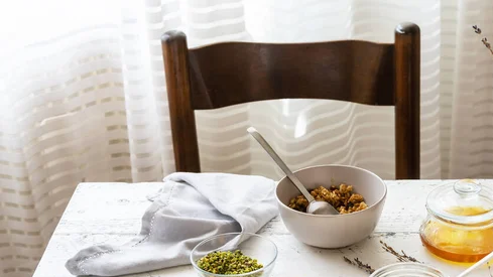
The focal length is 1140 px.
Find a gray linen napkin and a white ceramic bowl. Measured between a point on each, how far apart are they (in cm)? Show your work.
Gray linen napkin: pixel (182, 222), depth ≈ 151.2 cm
White ceramic bowl: pixel (338, 223), depth ≈ 142.8 cm
Gap across the image ≈ 20.4 cm
Depth gap = 151.2 − 142.8 = 8.4 cm
Distance = √(gap across the image² + depth gap²) = √(20.4² + 8.4²) = 22.1 cm
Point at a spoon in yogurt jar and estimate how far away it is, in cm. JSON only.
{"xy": [465, 273], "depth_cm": 129.0}
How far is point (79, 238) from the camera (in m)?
1.52
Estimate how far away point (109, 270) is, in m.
1.42
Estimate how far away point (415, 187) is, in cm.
162.8
